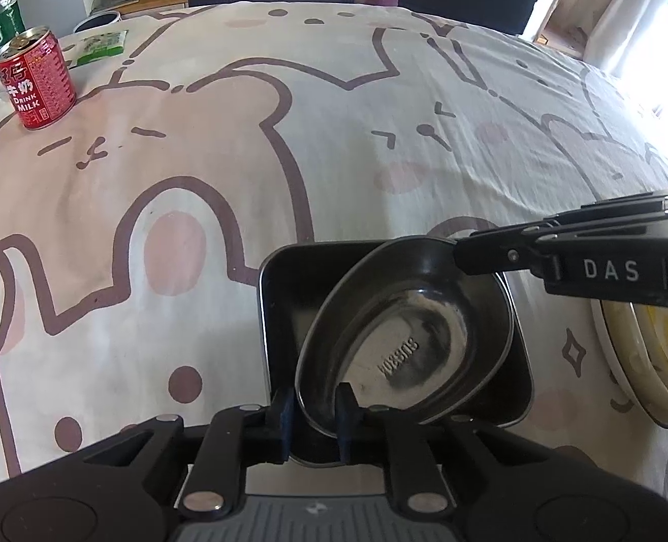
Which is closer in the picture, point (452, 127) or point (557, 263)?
point (557, 263)

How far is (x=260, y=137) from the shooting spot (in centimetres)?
28.0

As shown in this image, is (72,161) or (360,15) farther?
(360,15)

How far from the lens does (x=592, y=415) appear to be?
8.48 inches

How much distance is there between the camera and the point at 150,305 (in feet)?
0.674

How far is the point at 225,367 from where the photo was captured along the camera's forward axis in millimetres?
197

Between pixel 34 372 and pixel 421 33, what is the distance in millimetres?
530

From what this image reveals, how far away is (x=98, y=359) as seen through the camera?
0.185 metres

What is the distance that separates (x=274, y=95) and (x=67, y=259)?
21.6cm

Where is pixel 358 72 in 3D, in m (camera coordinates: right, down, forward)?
(0.027, -0.199, 0.342)

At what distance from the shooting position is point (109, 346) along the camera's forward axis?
19.0cm

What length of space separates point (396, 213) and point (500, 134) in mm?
171

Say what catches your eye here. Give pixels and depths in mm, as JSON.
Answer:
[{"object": "red drink-milk can", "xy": [35, 78], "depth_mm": 221}]

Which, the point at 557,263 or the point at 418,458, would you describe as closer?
the point at 418,458

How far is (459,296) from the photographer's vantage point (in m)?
0.184

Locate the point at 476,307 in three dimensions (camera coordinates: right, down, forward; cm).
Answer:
(7.2, 1.7, 18.2)

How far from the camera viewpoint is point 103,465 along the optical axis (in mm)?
61

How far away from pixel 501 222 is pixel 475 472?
25.1cm
